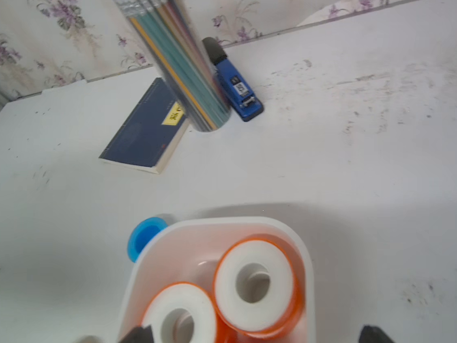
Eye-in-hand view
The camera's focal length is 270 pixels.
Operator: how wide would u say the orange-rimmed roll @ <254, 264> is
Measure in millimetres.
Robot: 70 mm
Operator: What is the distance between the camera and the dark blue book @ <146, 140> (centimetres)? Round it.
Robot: 43 cm
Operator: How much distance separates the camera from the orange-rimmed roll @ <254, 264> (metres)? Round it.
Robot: 0.23 m
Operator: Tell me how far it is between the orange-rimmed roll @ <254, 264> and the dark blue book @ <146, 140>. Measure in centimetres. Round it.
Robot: 29 cm
